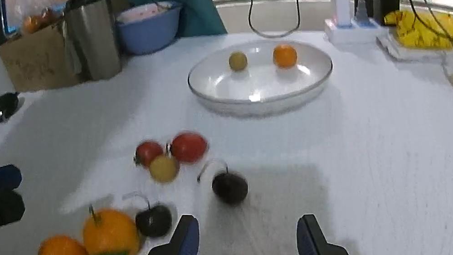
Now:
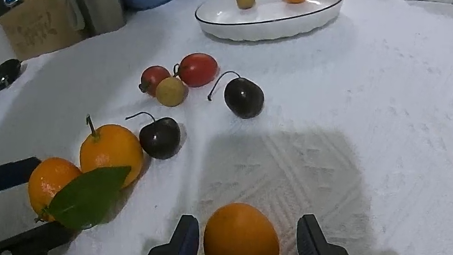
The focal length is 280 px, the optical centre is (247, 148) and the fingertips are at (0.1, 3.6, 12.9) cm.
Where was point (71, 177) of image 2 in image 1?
out of view
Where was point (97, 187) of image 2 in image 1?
out of view
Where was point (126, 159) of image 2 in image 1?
[125, 243]
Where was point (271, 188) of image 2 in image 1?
out of view
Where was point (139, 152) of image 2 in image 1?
[135, 233]
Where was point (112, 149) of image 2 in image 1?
[112, 234]
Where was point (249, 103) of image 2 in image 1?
[234, 196]
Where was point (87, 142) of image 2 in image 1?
[89, 224]
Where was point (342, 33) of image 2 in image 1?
[329, 106]
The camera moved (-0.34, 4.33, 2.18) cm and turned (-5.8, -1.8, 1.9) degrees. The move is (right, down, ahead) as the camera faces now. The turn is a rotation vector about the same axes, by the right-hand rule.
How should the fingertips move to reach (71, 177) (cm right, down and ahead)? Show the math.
Same point in image 1: out of view, so can't triangulate
Estimated depth ≈ 14.3 cm
Right of the camera ≈ -10.5 cm
Down from the camera ≈ 1.8 cm
Offset = (right, down, depth) − fingertips = (-10.5, 1.8, 14.3) − (0.1, 3.6, 12.9) = (-10.6, -1.8, 1.4) cm
Between the fingers? no
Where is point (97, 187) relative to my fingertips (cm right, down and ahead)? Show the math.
Same point in image 1: out of view, so can't triangulate
Estimated depth ≈ 14.0 cm
Right of the camera ≈ -8.4 cm
Down from the camera ≈ 2.2 cm
Offset = (right, down, depth) − fingertips = (-8.4, 2.2, 14.0) − (0.1, 3.6, 12.9) = (-8.5, -1.4, 1.1) cm
Between the fingers? no
